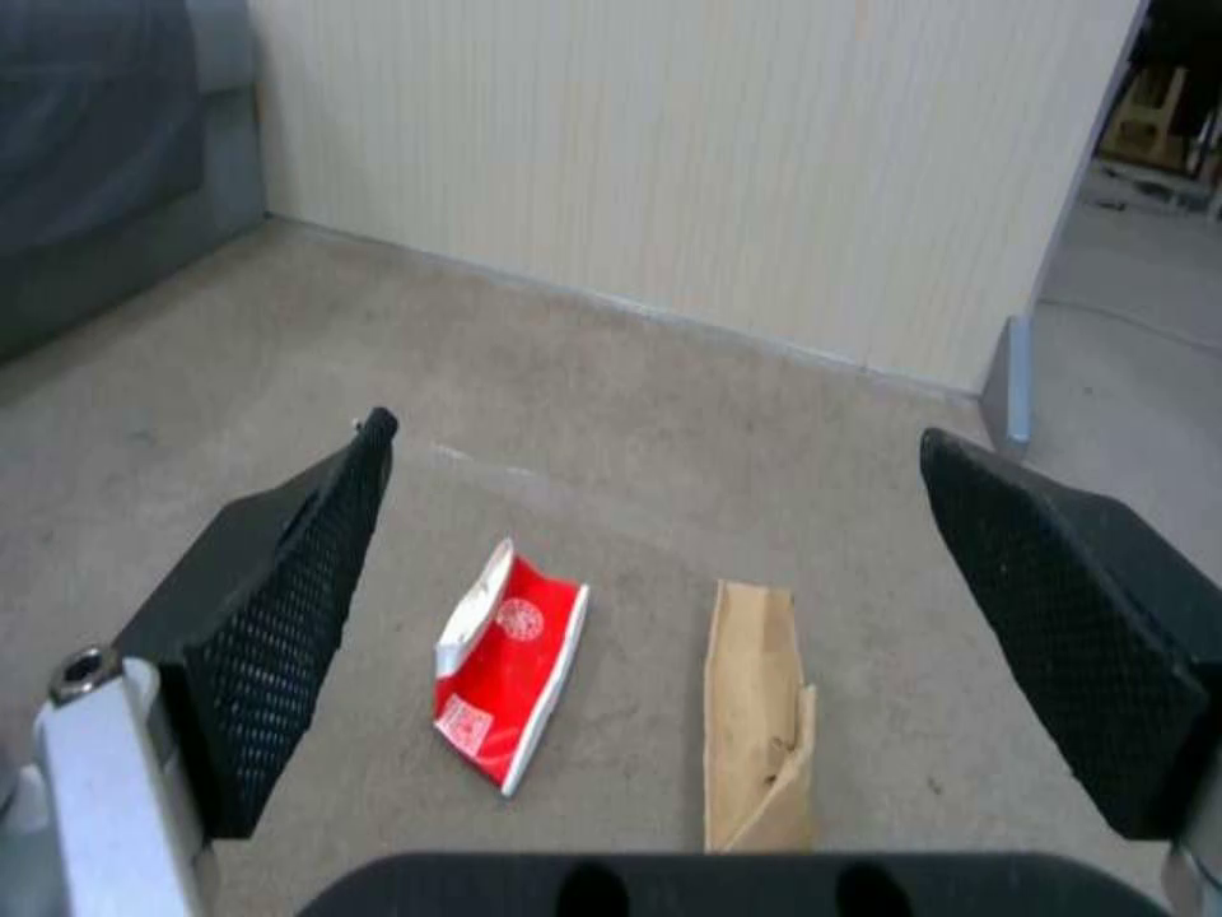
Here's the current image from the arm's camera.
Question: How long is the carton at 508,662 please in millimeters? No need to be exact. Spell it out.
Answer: one hundred fifty millimetres

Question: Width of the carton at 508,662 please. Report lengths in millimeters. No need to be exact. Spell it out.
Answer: ninety-nine millimetres

